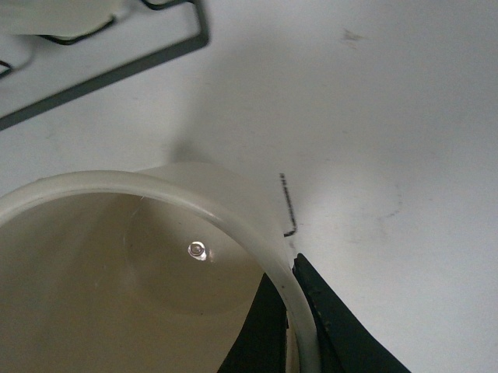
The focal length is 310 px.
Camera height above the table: 176 mm
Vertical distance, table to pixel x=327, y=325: 109 mm
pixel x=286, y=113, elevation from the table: 0 mm
